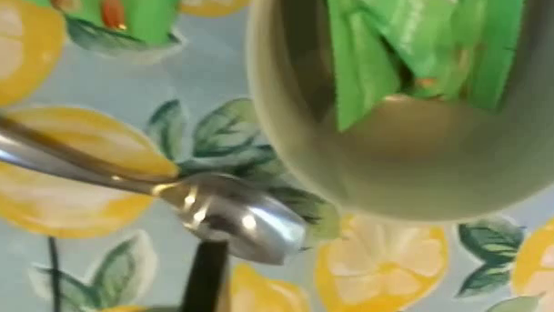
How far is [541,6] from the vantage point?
0.888 feet

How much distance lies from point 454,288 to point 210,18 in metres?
0.196

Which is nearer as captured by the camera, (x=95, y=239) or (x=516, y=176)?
(x=516, y=176)

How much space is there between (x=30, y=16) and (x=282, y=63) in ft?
0.326

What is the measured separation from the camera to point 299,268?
33.4 cm

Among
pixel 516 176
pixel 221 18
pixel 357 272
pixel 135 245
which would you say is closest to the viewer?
pixel 516 176

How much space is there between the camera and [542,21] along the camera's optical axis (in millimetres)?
271

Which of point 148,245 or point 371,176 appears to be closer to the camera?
point 371,176

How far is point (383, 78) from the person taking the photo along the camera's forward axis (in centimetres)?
25.9

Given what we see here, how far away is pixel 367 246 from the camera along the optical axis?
33.4 cm

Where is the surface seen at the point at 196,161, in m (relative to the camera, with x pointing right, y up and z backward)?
(-0.036, -0.003, -0.299)

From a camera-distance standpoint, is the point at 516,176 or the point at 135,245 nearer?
the point at 516,176

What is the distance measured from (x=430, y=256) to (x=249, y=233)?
0.104 m

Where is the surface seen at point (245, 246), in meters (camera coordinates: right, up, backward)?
(-0.014, -0.041, -0.302)

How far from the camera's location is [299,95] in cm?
26.6

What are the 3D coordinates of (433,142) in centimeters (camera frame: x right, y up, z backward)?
(6.6, 0.6, -28.2)

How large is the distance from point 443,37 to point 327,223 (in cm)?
11.8

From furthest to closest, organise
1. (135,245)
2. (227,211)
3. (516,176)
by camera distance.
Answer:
(135,245) → (227,211) → (516,176)

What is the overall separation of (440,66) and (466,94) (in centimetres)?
3.2

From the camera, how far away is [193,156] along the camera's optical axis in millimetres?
298

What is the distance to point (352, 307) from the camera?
0.351 m

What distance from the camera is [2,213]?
29.8 cm

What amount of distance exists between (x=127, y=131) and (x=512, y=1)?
0.163 metres
